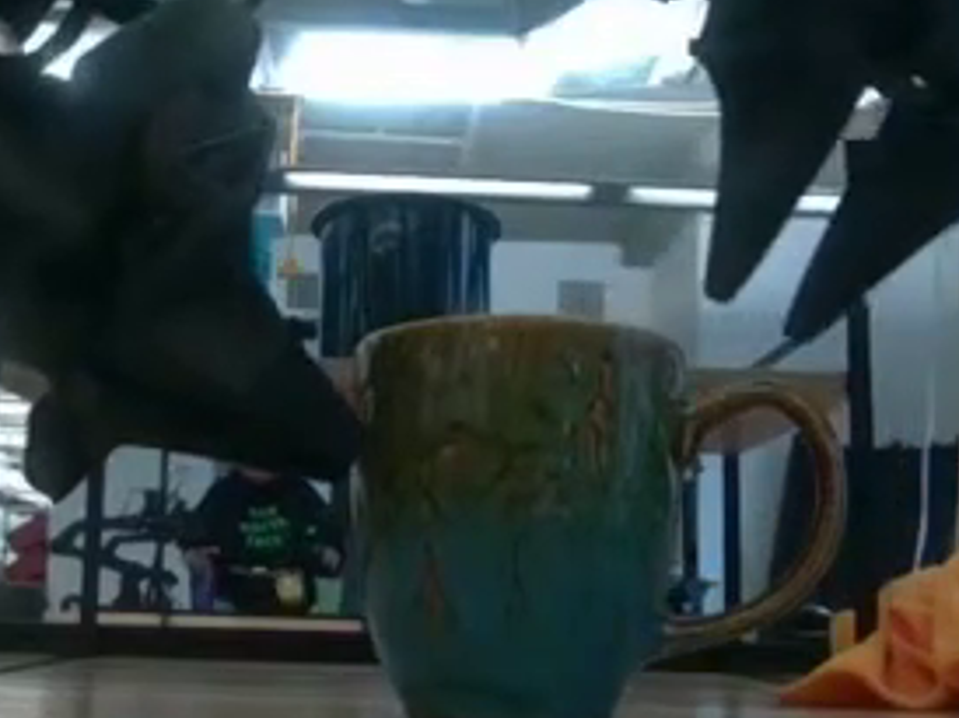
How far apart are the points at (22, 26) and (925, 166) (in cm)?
28.3
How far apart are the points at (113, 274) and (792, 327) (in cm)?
21.5
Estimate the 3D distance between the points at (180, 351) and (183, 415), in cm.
3.4
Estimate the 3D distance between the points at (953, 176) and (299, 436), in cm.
20.9
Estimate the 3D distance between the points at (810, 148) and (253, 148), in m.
0.171
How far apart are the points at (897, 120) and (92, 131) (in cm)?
26.4
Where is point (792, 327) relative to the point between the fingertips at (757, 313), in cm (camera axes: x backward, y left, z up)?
-0.6, -1.3, -0.4
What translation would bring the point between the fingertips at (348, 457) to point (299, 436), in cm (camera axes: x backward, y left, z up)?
1.1, 1.4, 0.6
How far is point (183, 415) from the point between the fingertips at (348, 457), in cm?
5.0
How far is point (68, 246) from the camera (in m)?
0.311
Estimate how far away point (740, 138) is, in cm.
34.9
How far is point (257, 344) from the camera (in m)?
0.325
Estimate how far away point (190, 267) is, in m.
0.310
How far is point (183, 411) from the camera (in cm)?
33.7
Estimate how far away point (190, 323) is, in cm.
31.9
